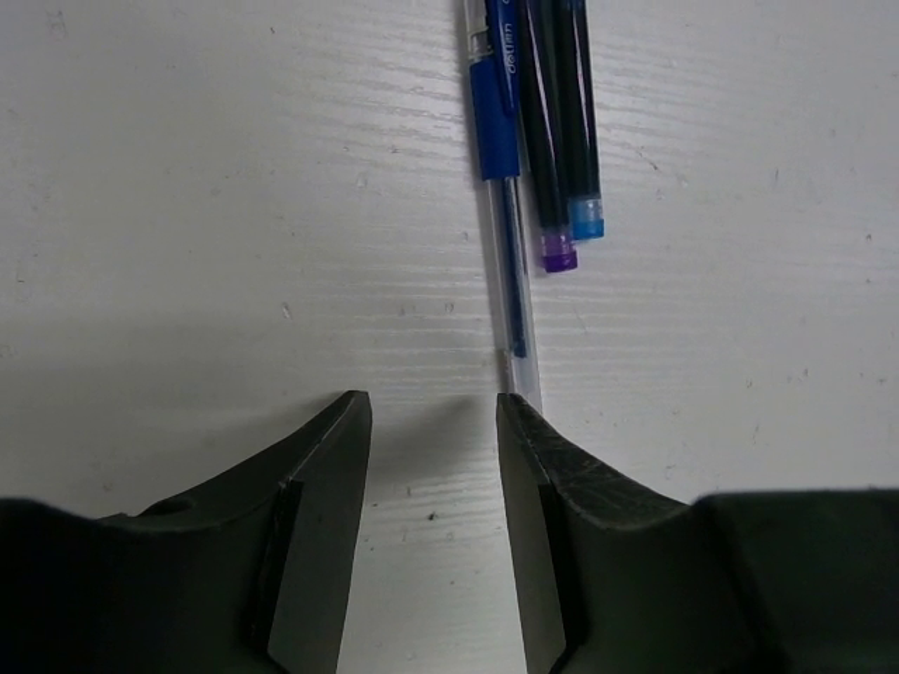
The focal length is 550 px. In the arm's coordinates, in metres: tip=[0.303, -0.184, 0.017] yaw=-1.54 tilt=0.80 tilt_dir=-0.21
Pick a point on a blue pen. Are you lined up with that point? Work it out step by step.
Blue pen: at (497, 83)
Where the gripper would land if lowered straight down: (427, 399)
Error right in the image ≈ 0.018 m
Error up in the image ≈ 0.082 m
Image right, in the arm's axes = (cos(yaw), sin(yaw)) = (cos(-1.54), sin(-1.54)) = (0.031, -1.000)
Image up, in the arm's axes = (-sin(yaw), cos(yaw)) = (1.000, 0.031)
Move = error right × image right + error up × image up = 0.018 × (0.031, -1.000) + 0.082 × (1.000, 0.031) = (0.083, -0.015) m
Goal = tip + move = (0.303, -0.184) + (0.083, -0.015) = (0.386, -0.199) m
Distance to move = √(0.083² + (-0.015)²) = 0.084 m
Lined up (within 0.02 m)? 0.084 ≥ 0.02, so no
